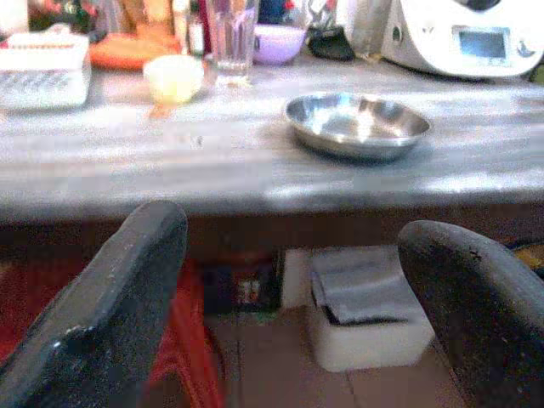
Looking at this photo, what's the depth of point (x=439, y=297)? 83 mm
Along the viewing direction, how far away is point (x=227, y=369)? 883 mm
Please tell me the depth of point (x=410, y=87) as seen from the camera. 589 mm
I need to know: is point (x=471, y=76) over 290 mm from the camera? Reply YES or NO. YES
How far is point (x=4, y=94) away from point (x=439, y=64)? 661 mm
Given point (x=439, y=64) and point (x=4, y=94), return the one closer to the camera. point (x=4, y=94)
